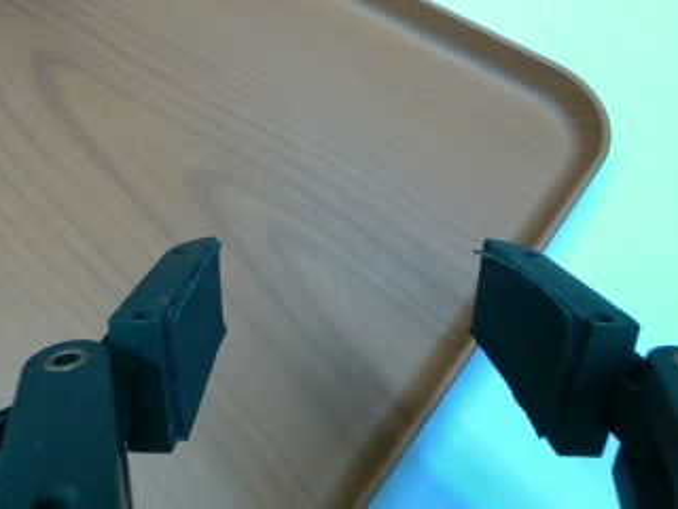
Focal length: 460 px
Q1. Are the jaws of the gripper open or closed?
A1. The jaws of the gripper are open.

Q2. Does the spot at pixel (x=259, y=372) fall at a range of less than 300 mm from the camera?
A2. yep

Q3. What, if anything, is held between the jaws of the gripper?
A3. Nothing at all

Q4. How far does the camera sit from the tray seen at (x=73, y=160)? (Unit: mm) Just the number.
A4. 169

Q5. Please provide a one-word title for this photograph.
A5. Tray

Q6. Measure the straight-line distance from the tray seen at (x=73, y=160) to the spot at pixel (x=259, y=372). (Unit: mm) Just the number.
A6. 110

